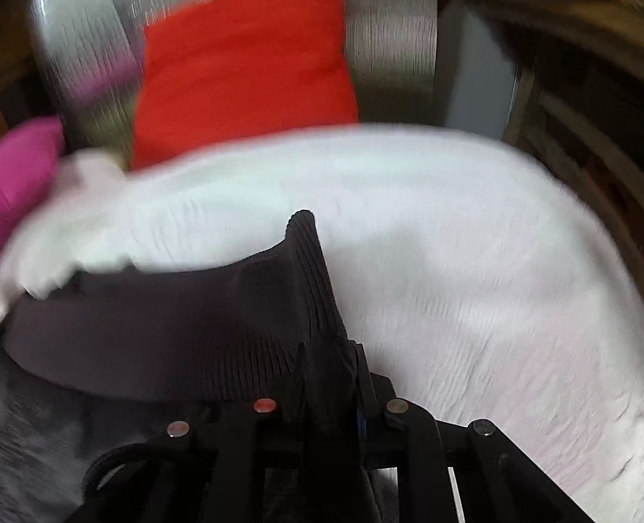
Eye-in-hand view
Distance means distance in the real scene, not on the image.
d(pixel <114, 412>, pixel <450, 208>): 12in
d(pixel <346, 107>, pixel <279, 349>): 15in
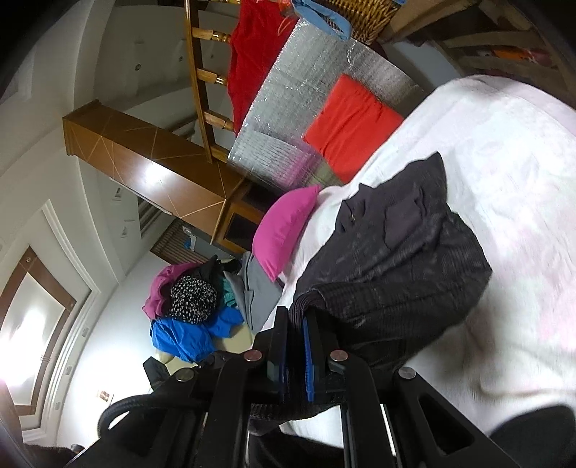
d(pixel <191, 408>, pixel <138, 187>): 67in
d(pixel <177, 126>, pixel <141, 238>): 93in
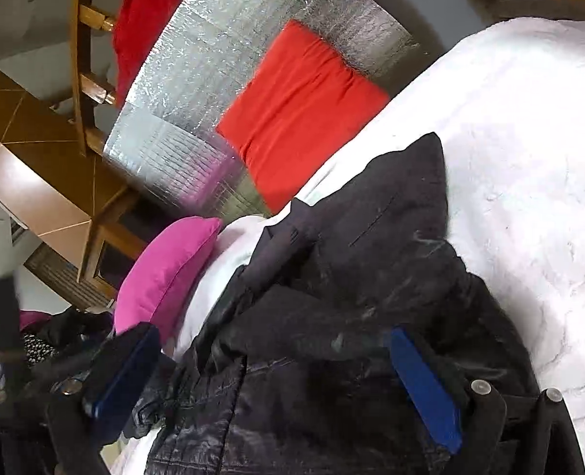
d(pixel <365, 56>, pixel <416, 95>): 15in
d(pixel <353, 363>, pixel <389, 31>): 32in
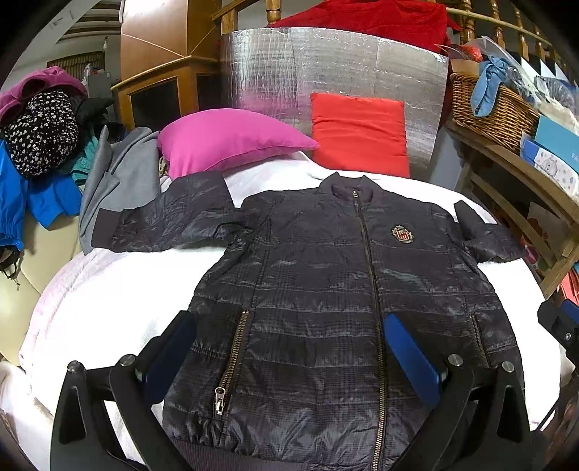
d(pixel <256, 334>, pixel <374, 330>): 6in
d(pixel <447, 335>, pixel <327, 232>): 11in
